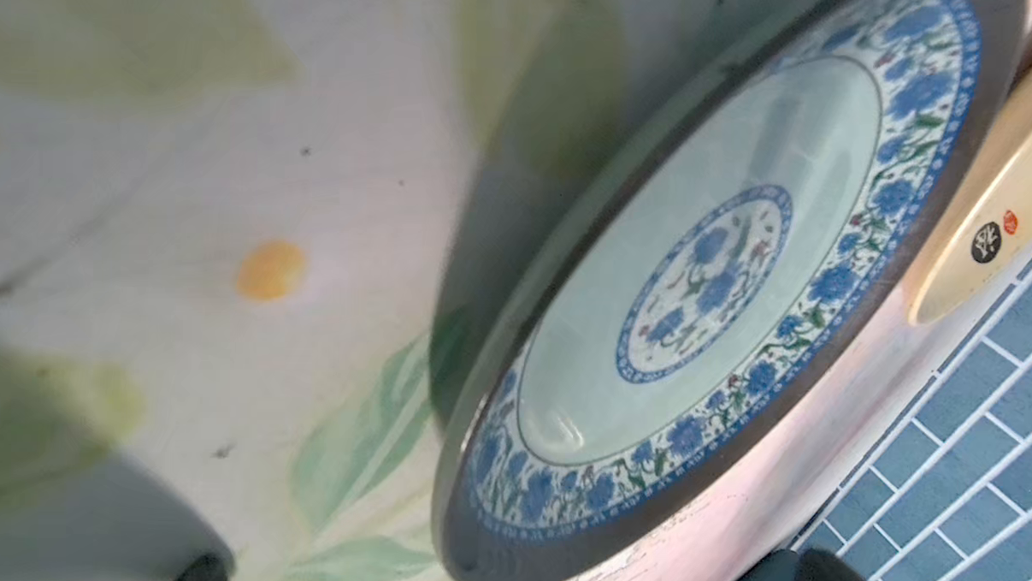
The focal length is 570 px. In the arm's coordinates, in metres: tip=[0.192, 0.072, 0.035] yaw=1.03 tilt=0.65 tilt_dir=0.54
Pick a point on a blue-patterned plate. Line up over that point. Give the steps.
Blue-patterned plate: at (712, 264)
Going straight down, the gripper lands at: (436, 429)
Offset right in the image ≈ 0.069 m
Offset up in the image ≈ 0.007 m
Image right, in the arm's axes = (cos(yaw), sin(yaw)) = (cos(1.03), sin(1.03)) = (0.515, 0.857)
Image up, in the arm's axes = (-sin(yaw), cos(yaw)) = (-0.857, 0.515)
Move = offset right × image right + offset up × image up = 0.069 × (0.515, 0.857) + 0.007 × (-0.857, 0.515) = (0.030, 0.063) m
New position = tip + move = (0.192, 0.072) + (0.030, 0.063) = (0.222, 0.135) m
Length of the move = √(0.030² + 0.063²) = 0.070 m
Lined up already (within 0.02 m)? 0.070 ≥ 0.02, so no
